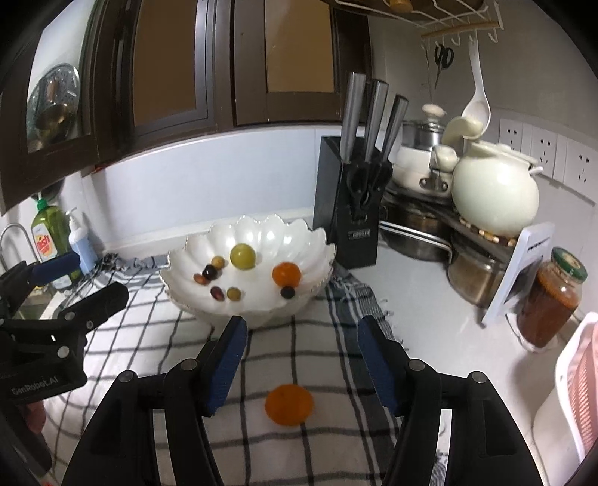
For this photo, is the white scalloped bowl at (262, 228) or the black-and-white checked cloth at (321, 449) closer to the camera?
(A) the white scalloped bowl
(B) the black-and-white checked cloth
B
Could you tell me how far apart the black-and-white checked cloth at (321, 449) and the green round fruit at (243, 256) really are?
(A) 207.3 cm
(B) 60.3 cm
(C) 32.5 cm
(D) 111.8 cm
C
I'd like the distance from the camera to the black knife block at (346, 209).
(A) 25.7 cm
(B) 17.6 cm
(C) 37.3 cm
C
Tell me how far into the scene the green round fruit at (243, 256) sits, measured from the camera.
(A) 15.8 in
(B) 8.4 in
A
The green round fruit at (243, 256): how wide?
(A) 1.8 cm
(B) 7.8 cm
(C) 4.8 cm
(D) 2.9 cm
C
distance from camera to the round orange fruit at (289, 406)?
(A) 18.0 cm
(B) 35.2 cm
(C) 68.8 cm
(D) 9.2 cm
A
